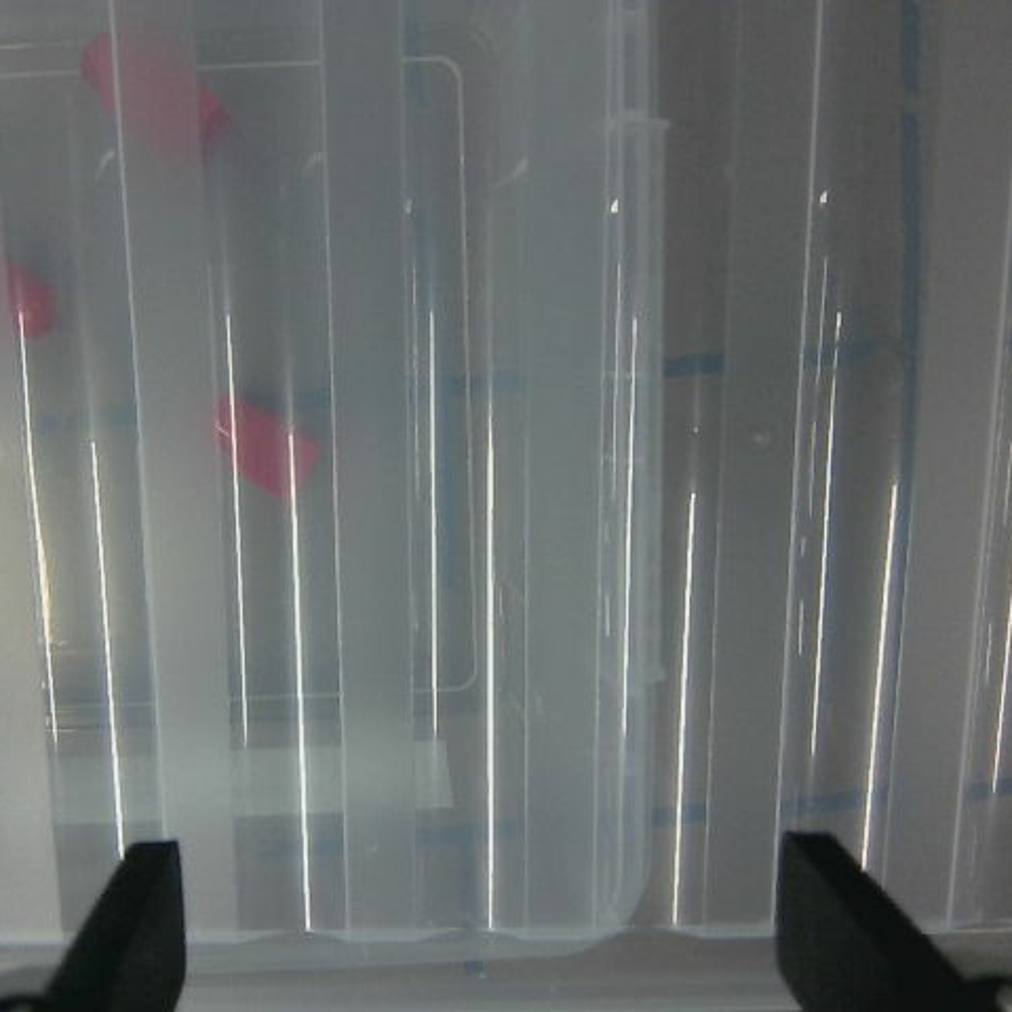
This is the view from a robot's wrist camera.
* **the small red plastic block at [256, 437] est. width (mm):** 21
* **sensor-to-small red plastic block at [256, 437] distance (mm):** 313
* **the small red plastic block at [256, 437] tip-to-tip length (mm):** 34
